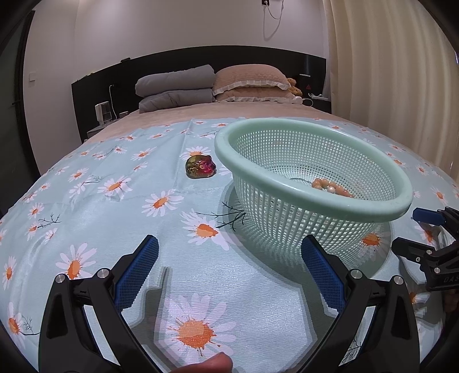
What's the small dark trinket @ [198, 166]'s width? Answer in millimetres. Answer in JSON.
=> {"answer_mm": 45}
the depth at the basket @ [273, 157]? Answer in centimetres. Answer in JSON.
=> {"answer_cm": 25.2}
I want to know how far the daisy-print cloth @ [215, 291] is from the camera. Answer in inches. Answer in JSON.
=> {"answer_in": 4.4}
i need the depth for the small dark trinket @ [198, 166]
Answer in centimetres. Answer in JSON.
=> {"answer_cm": 24.9}
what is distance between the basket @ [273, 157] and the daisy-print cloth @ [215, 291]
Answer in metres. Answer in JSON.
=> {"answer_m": 0.198}
